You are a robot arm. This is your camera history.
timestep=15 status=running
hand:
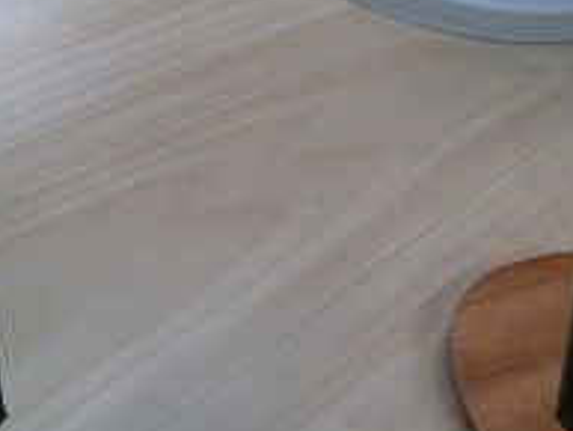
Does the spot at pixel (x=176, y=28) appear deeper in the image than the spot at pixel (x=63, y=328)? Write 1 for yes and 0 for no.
1
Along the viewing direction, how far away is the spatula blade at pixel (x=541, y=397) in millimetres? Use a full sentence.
The spatula blade at pixel (x=541, y=397) is at a depth of 148 millimeters.
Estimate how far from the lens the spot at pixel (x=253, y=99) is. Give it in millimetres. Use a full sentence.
The scene depth at the spot at pixel (x=253, y=99) is 194 millimeters.
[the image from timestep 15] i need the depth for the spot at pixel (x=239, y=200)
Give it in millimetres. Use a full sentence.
The range from the camera to the spot at pixel (x=239, y=200) is 171 millimeters.
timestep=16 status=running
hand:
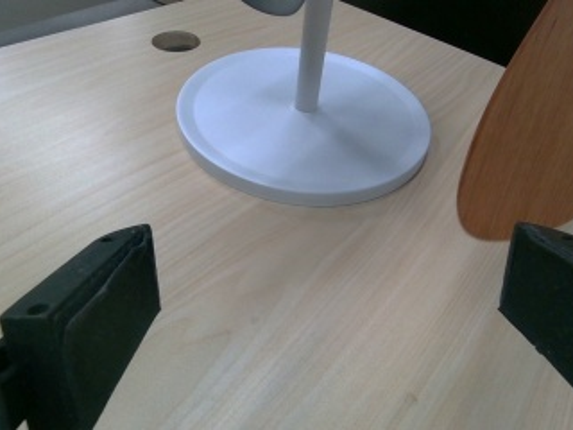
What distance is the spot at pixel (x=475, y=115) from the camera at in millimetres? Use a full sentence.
The spot at pixel (x=475, y=115) has a depth from the camera of 354 millimeters.
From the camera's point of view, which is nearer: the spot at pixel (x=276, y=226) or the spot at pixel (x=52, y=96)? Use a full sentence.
Of the spot at pixel (x=52, y=96) and the spot at pixel (x=276, y=226), the one nearer the lens is the spot at pixel (x=276, y=226).
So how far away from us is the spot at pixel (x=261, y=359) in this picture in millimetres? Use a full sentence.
The estimated depth of the spot at pixel (x=261, y=359) from the camera is 190 millimeters.
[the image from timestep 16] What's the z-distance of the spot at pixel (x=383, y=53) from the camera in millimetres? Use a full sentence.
The distance from the camera to the spot at pixel (x=383, y=53) is 424 millimeters.
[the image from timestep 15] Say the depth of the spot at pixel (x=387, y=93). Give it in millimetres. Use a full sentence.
By my estimate, the spot at pixel (x=387, y=93) is 207 millimeters from the camera.
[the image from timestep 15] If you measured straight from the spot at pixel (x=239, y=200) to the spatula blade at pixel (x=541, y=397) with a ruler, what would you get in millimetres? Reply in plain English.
Straight-line distance, the spot at pixel (x=239, y=200) to the spatula blade at pixel (x=541, y=397): 86 millimeters.
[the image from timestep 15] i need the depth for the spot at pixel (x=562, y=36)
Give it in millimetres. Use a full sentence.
The depth of the spot at pixel (x=562, y=36) is 235 millimeters.
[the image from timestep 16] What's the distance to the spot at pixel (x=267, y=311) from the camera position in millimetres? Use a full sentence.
The camera sees the spot at pixel (x=267, y=311) at a depth of 207 millimeters.
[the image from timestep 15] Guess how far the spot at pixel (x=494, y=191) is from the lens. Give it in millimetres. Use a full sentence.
In camera coordinates, the spot at pixel (x=494, y=191) has a depth of 191 millimeters.
